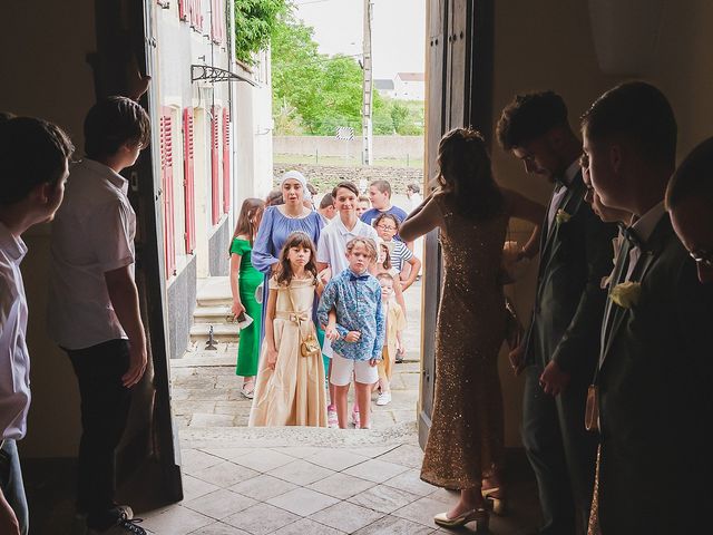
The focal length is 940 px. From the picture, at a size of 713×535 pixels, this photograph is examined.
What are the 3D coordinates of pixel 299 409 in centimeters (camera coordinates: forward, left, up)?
(651, 40, -99)

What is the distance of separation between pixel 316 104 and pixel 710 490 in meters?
58.1

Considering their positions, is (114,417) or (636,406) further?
(114,417)

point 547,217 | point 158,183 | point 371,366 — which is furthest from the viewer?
point 371,366

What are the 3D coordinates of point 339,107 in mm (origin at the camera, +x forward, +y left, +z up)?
(60094, 1107, 10245)

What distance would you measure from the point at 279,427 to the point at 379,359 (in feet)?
3.54

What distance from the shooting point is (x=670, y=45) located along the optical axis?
405 cm

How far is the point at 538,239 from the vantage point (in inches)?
161

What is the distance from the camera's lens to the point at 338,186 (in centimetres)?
776

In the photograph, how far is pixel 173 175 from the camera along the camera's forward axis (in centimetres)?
1041

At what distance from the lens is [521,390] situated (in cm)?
478

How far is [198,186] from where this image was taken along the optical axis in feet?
45.2

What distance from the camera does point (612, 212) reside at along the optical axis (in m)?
2.79

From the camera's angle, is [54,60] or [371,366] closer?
[54,60]

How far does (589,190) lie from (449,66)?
1.79 meters

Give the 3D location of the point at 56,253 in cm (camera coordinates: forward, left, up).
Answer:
(356, 114, 5)

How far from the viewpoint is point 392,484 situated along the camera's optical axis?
4.62 metres

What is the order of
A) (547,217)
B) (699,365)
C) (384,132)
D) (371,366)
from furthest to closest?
(384,132) > (371,366) > (547,217) > (699,365)

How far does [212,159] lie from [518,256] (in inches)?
462

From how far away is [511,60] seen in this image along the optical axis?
14.7 ft

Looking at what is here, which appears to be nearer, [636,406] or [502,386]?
[636,406]

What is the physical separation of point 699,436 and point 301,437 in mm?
3497

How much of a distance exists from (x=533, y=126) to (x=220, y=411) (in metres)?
5.01
